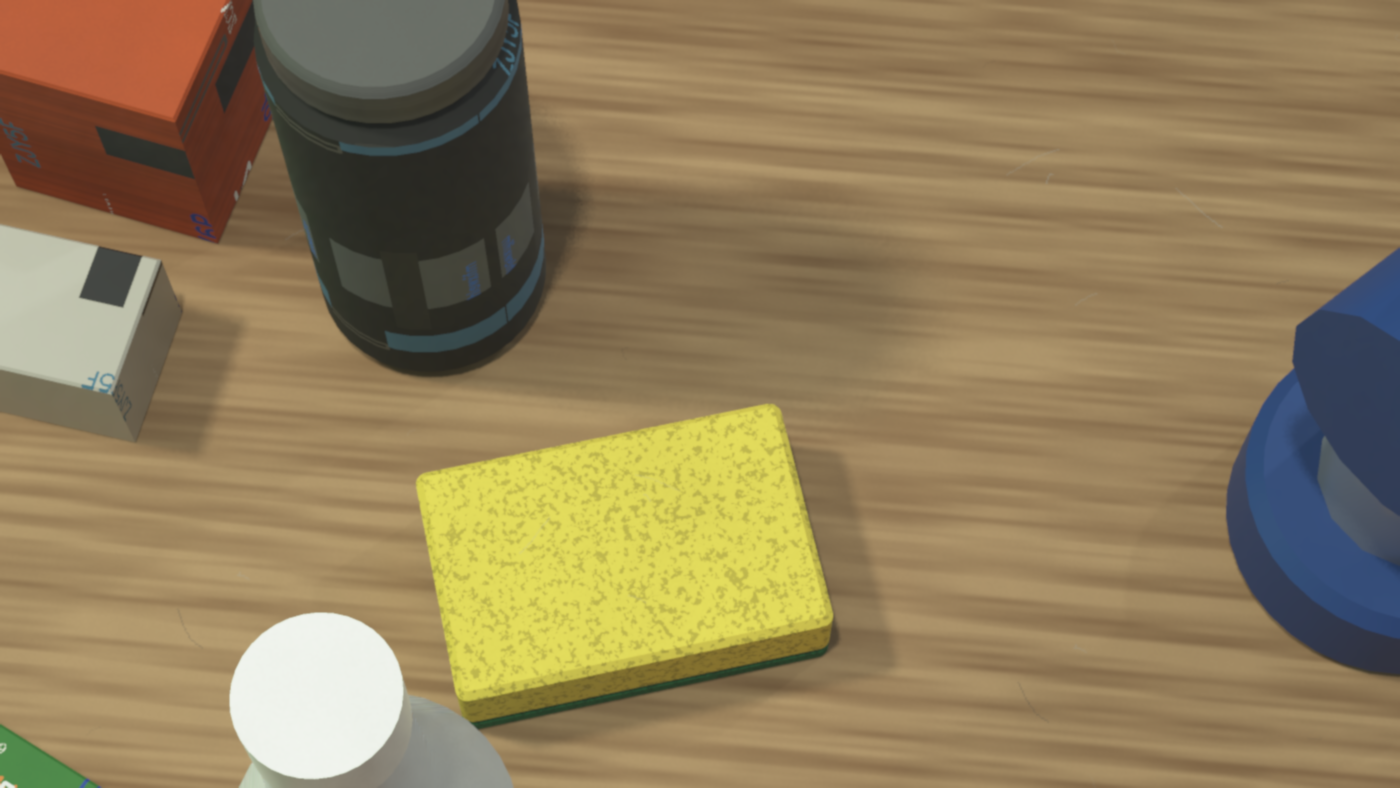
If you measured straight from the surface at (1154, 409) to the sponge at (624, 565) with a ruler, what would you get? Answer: around 16 centimeters
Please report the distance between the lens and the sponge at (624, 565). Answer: around 68 centimeters
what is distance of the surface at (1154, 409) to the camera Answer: around 73 centimeters
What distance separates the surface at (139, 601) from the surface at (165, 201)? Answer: around 11 centimeters
